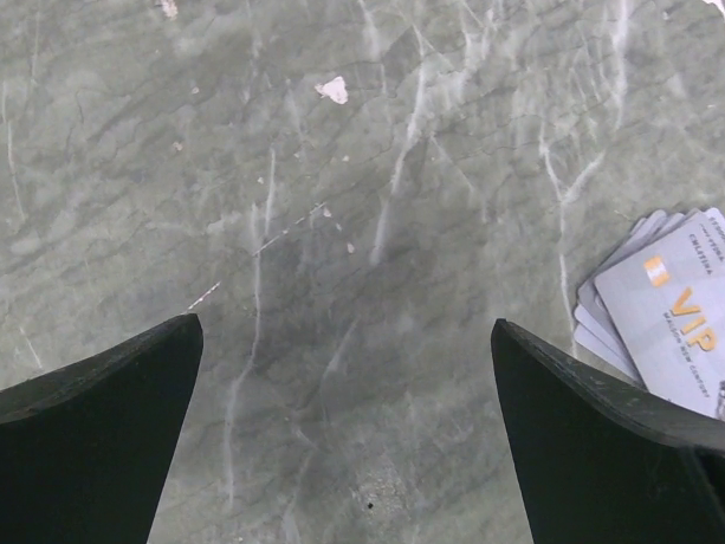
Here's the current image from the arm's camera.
depth of point x=516, y=361
No need to be exact.
Answer: 13 cm
Work out how far point x=649, y=57 is from the camera's viewpoint. No need to be exact.
Answer: 22 cm
From the camera, how far is point x=107, y=108? No need to be exact.
Answer: 19 cm
distance from camera to point x=174, y=387? No need to be exact.
Answer: 13 cm
Please tell me the depth of point x=447, y=224 as seen from the camera. No need to be exact.
Answer: 20 cm
